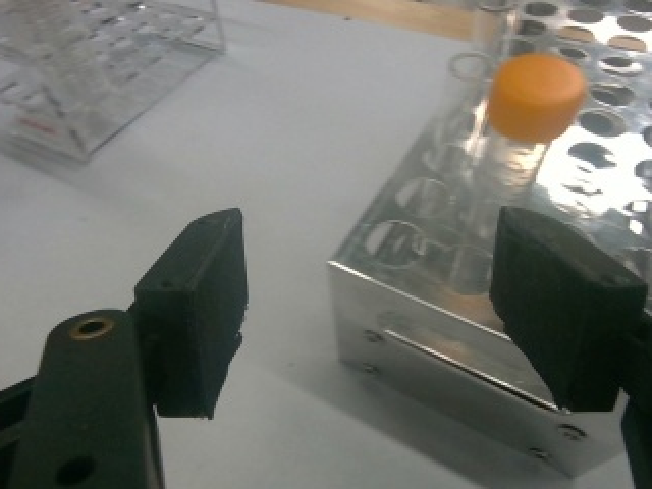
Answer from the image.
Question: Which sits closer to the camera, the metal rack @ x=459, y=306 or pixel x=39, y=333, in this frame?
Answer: Between the metal rack @ x=459, y=306 and pixel x=39, y=333, the lens is nearest to the metal rack @ x=459, y=306.

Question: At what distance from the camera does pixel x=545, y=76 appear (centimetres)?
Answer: Looking through the camera, pixel x=545, y=76 is about 10.0 centimeters away.

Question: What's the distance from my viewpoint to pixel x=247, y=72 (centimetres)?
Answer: The distance between the lens and pixel x=247, y=72 is 35.2 centimeters.

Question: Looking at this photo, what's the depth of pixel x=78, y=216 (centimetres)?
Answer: Measured from the camera, pixel x=78, y=216 is 26.2 centimeters away.

